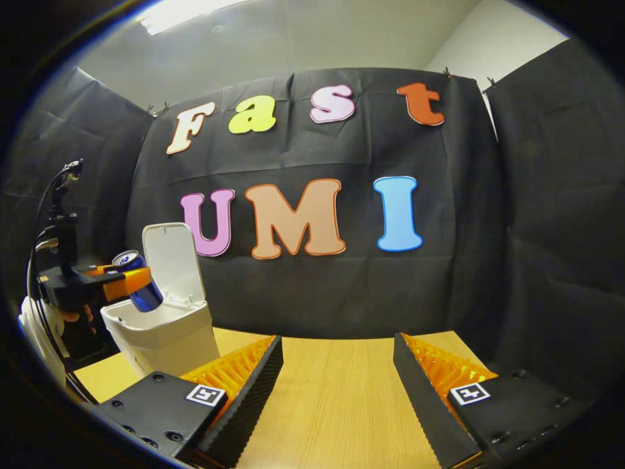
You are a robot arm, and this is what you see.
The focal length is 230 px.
What is the direct line distance between pixel x=444, y=225 and the wooden table near x=332, y=409?
(A) 0.396 m
(B) 0.750 m
(B) 0.750 m
What's the depth of the wooden table near x=332, y=409 in this frame?
(A) 0.367 m
(B) 1.398 m
(C) 0.716 m
(A) 0.367 m
Need the closer of pixel x=444, y=225 and pixel x=256, y=144 to the camera.
(A) pixel x=256, y=144
(B) pixel x=444, y=225
(B) pixel x=444, y=225
Determine whether pixel x=297, y=226 is positioned at a distance of less than 1 m from the camera.
(A) Yes
(B) No
(A) Yes
What's the straight distance from pixel x=297, y=226 over to pixel x=366, y=288?
(A) 0.358 m
(B) 2.291 m
(C) 0.665 m
(D) 1.234 m
(A) 0.358 m
